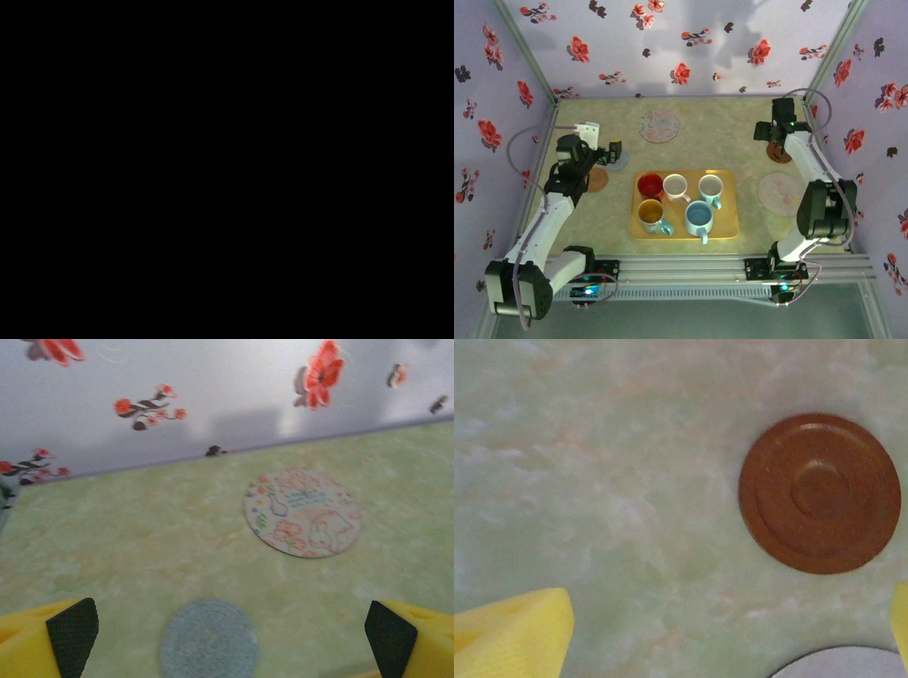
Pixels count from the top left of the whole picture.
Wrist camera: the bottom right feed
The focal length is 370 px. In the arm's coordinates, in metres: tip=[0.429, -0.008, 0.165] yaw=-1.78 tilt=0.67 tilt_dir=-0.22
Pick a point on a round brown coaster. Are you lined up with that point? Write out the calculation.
Round brown coaster: pixel (820, 492)
Going straight down, the gripper lands at: (727, 568)
Error right in the image ≈ 0.064 m
Error up in the image ≈ 0.049 m
Image right, in the arm's axes = (cos(yaw), sin(yaw)) = (cos(-1.78), sin(-1.78)) = (-0.208, -0.978)
Image up, in the arm's axes = (-sin(yaw), cos(yaw)) = (0.978, -0.208)
Move = error right × image right + error up × image up = 0.064 × (-0.208, -0.978) + 0.049 × (0.978, -0.208) = (0.035, -0.073) m
Target = tip + move = (0.429, -0.008) + (0.035, -0.073) = (0.464, -0.081) m
Length of the move = √(0.035² + (-0.073)²) = 0.081 m
Lined up (within 0.02 m)? 0.081 ≥ 0.02, so no
